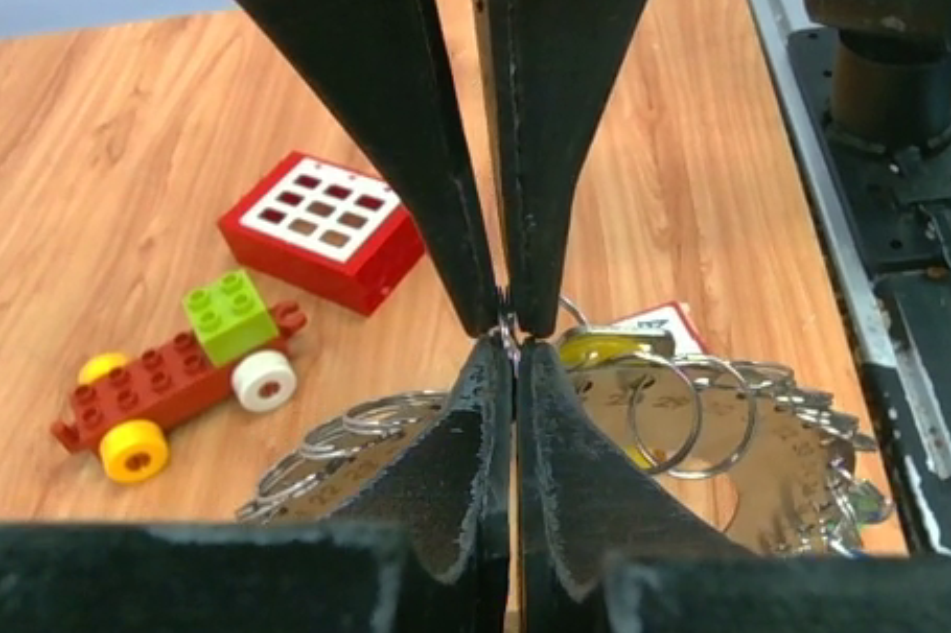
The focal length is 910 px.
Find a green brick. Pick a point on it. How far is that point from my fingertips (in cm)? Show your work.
Where the fingertips would meet: pixel (517, 358), depth ≈ 14.9 cm
Green brick: pixel (230, 316), depth ≈ 40.7 cm
Forward = object depth - fingertip depth = 40.7 - 14.9 = 25.8 cm
Right of the fingertips ≈ -13.2 cm
Down from the fingertips ≈ 1.1 cm
Straight-line distance = √(forward² + right² + down²) = √(25.8² + (-13.2)² + 1.1²) = 29.0 cm
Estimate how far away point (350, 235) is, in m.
0.452
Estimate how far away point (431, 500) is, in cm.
8.3
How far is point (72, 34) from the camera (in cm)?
71.7
